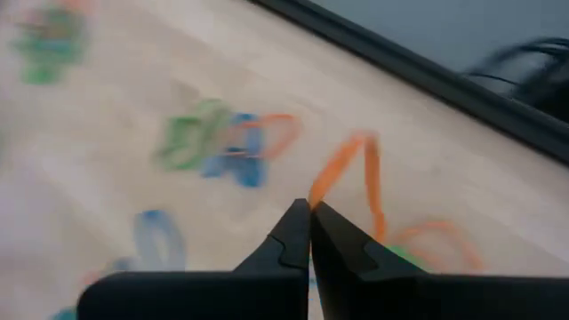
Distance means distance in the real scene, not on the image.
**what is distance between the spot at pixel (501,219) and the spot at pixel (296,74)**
0.214 meters

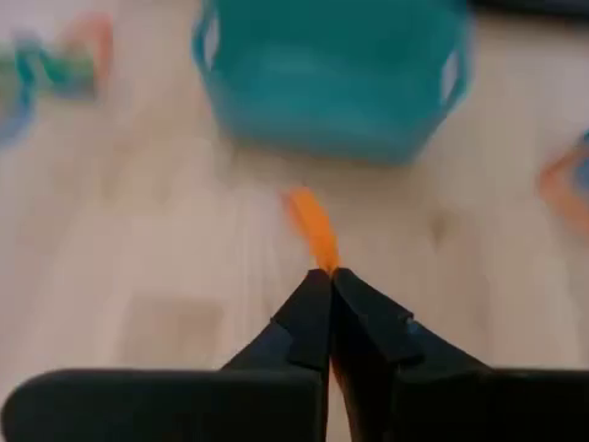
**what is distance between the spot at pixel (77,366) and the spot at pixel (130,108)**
0.170 meters

